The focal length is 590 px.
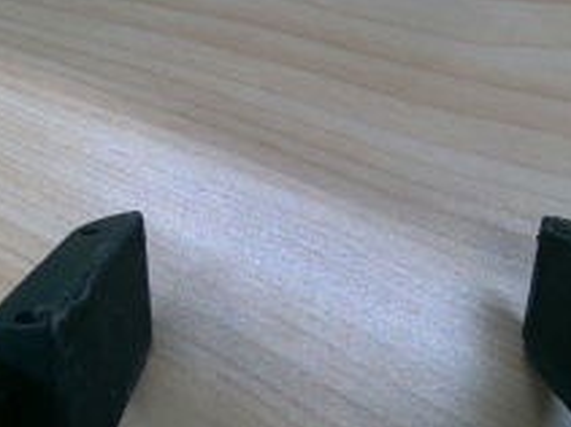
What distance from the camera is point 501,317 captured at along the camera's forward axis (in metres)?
0.106

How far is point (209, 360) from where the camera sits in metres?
0.102

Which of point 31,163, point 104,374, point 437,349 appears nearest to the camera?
point 104,374

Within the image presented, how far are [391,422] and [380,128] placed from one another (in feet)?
0.203

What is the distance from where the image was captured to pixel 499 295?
10.8 cm

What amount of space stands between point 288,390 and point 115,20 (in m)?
0.099

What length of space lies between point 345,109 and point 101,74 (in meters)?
0.056

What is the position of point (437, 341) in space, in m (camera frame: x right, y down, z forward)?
(0.027, 0.023, 0.103)

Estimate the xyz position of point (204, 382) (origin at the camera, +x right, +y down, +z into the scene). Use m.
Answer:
(-0.014, 0.029, 0.100)

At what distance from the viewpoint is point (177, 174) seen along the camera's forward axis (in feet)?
0.400

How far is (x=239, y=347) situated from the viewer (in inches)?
4.06

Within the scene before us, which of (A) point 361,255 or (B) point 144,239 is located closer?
(B) point 144,239

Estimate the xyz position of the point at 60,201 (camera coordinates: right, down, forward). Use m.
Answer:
(-0.045, -0.002, 0.119)

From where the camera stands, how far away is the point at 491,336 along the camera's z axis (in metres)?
0.104

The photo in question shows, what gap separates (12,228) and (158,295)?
1.32 inches

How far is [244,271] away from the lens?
0.363 ft

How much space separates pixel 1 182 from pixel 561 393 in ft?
0.366

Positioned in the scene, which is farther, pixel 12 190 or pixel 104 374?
pixel 12 190

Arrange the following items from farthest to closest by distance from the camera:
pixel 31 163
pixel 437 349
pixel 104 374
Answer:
pixel 31 163 → pixel 437 349 → pixel 104 374

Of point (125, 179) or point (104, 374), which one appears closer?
point (104, 374)

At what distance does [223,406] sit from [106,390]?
2.9cm

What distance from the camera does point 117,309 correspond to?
79 millimetres

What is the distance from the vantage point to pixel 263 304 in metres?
0.107
